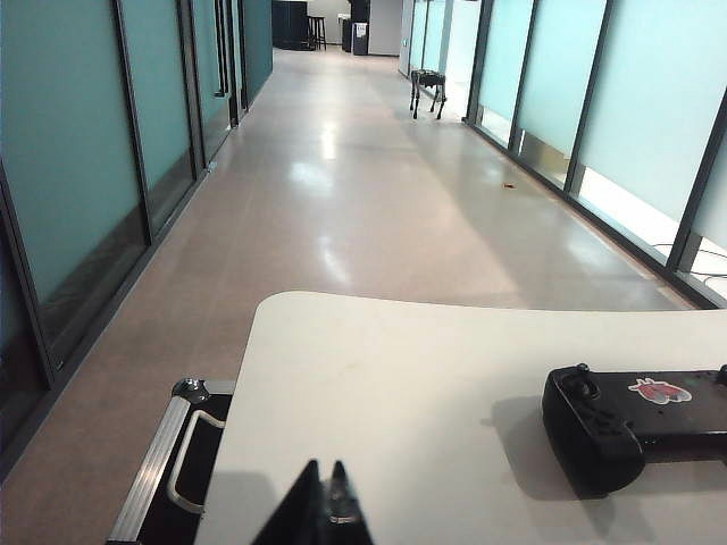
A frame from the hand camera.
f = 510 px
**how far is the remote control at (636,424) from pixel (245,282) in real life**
Around 1.77 m

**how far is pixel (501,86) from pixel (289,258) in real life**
Around 2.91 m

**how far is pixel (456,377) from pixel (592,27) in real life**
Around 3.10 m

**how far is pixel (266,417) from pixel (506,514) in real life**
Around 0.20 m

